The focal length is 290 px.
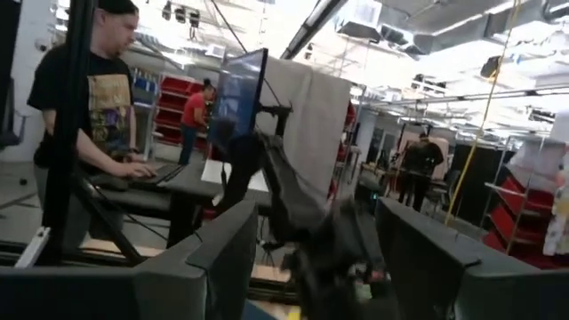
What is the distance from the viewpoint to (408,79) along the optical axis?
477.6cm

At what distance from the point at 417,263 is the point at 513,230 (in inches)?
159.49

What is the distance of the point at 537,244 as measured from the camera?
321.5 cm

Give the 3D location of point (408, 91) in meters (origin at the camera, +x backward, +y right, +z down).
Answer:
(-4.994, 2.092, -1.225)

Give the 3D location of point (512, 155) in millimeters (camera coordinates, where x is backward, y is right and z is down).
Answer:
(-3604, 2842, -78)

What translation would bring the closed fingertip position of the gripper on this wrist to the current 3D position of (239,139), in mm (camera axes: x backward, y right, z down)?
(-489, -113, -64)

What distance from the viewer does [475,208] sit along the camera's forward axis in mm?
3882

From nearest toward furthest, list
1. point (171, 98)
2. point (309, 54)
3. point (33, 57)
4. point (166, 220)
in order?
point (166, 220)
point (33, 57)
point (309, 54)
point (171, 98)

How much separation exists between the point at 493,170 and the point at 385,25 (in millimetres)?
2335

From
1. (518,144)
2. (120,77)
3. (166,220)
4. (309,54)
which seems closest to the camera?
(166,220)

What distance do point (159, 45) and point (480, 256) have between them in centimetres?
564.3

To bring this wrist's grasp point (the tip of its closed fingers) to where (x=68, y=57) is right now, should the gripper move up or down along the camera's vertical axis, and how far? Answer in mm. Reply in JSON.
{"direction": "up", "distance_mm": 230}

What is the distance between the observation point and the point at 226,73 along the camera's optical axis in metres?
1.412

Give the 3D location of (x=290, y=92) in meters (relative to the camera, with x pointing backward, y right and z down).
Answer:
(-2.233, 0.012, -0.538)

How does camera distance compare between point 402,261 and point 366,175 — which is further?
point 366,175

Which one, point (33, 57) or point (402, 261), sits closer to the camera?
point (402, 261)

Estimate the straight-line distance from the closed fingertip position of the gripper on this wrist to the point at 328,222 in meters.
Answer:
0.237

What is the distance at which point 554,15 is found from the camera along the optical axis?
8.385ft

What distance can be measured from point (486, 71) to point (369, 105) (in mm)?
1770

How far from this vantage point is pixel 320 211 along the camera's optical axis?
417mm

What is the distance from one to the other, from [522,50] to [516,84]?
74.9 centimetres

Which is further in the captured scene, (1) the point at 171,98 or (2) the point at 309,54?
(1) the point at 171,98

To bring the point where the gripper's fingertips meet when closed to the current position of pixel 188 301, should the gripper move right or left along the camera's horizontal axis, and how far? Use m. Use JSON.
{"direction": "left", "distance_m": 0.029}

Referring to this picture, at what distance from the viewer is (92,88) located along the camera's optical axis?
1.197m

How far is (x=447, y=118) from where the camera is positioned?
484.9 centimetres

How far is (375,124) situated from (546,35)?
2522 mm

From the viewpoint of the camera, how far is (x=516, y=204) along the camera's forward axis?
318.4 centimetres
